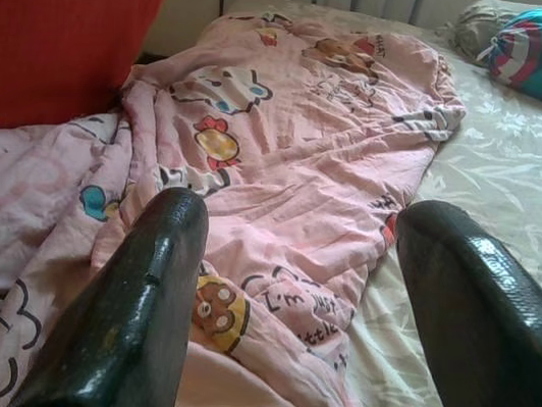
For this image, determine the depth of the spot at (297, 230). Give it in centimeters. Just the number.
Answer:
50.0
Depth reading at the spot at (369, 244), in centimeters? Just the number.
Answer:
48.7
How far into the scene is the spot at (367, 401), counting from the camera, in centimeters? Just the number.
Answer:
40.6
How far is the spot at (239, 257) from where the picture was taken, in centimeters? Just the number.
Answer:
40.0
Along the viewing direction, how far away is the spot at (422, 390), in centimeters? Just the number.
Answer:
42.1
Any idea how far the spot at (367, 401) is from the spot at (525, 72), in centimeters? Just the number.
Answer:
102.0
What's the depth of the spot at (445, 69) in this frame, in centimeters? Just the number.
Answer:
99.0
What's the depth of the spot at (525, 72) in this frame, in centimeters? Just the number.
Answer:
106.0
